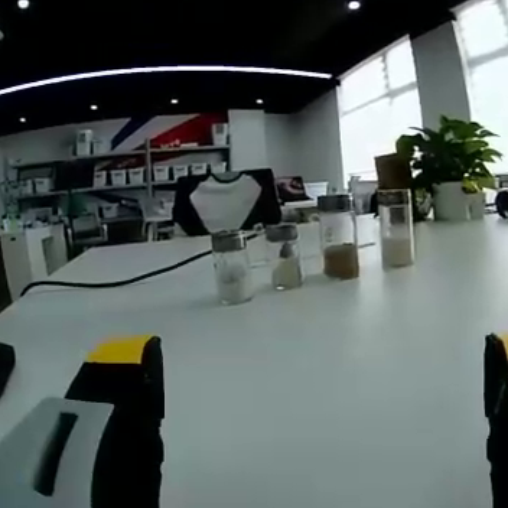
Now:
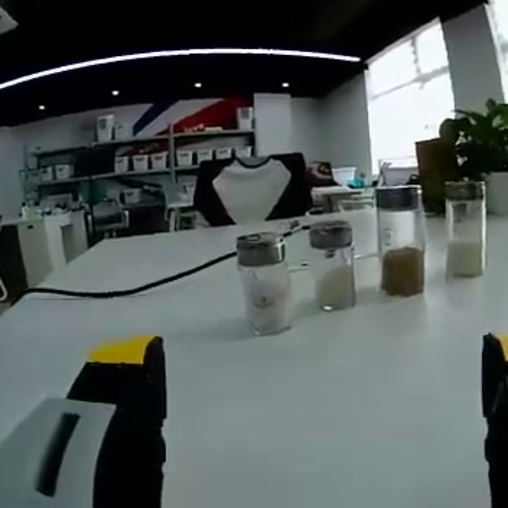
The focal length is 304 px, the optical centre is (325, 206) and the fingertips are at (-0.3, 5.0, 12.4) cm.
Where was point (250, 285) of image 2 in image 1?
[220, 268]
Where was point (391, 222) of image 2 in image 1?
[331, 223]
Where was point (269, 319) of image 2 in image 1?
[234, 292]
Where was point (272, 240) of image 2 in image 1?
[238, 233]
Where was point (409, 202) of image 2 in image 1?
[342, 206]
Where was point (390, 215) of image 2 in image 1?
[330, 217]
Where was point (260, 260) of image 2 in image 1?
[227, 247]
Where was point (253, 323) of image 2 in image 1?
[222, 296]
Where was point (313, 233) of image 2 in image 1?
[268, 230]
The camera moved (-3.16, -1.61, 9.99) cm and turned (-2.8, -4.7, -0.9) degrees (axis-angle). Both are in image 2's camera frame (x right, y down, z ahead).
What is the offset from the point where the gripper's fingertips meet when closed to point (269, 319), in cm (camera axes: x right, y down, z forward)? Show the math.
Match in image 1: (234, 292)
Lens distortion: small
Without the rotation = (234, 292) rotated by (2.8, 4.7, 0.9) degrees = (260, 273)
Shift in y = 273 − 319 = -46 px
Pixels from centre = 273 − 206 = 67 px
Depth = (focal length × move down − pixels from centre × move ahead) ÷ shift = (304 × (-1.61) − 67 × 9.99) ÷ (-46) = (-489.44 − 669.33) ÷ (-46) = -1158.77 ÷ (-46) = 25.2 cm
Right of the camera ≈ -5.0 cm
Down from the camera ≈ 10.0 cm
Offset = (right, down, depth) − fingertips = (-5.0, 10.0, 25.2) − (-0.3, 5.0, 12.4) = (-4.7, 5.0, 12.8) cm
Would the fingertips close on that exact spot? no
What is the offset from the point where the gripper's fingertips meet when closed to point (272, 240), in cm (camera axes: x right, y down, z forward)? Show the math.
Match in image 1: (238, 233)
Lens distortion: small
Without the rotation = (238, 233) rotated by (2.8, 4.7, 0.9) degrees = (264, 217)
Shift in y = 217 − 240 = -23 px
Pixels from centre = 217 − 206 = 11 px
Depth = (focal length × move down − pixels from centre × move ahead) ÷ shift = (304 × (-1.61) − 11 × 9.99) ÷ (-23) = (-489.44 − 109.89) ÷ (-23) = -599.33 ÷ (-23) = 26.1 cm
Right of the camera = (x − centre x) × depth ÷ focal length = (272 − 325) × 26.1 ÷ 304 = -4.6 cm
Down from the camera = (y − centre y) × depth ÷ focal length = (240 − 206) × 26.1 ÷ 304 = 2.9 cm
Offset = (right, down, depth) − fingertips = (-4.6, 2.9, 26.1) − (-0.3, 5.0, 12.4) = (-4.3, -2.1, 13.7) cm
Would the fingertips close on that exact spot? no
